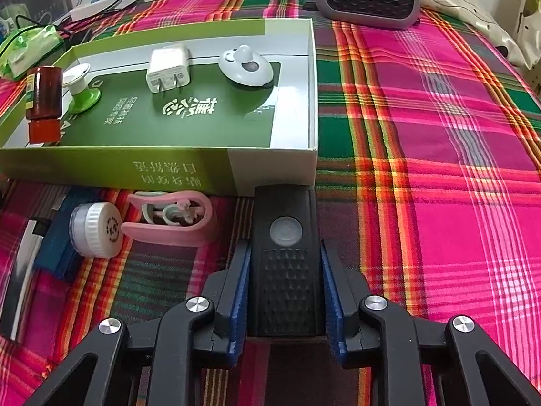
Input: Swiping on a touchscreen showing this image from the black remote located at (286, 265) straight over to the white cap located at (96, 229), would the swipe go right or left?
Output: left
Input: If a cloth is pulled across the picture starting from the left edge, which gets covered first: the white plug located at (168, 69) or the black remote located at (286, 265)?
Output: the white plug
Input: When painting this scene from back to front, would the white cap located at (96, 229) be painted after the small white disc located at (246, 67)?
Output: yes
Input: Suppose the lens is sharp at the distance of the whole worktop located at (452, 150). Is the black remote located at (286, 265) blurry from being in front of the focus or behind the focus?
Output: in front of the focus
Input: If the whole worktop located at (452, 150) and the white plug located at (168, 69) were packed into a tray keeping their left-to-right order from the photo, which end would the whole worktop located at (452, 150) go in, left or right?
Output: right
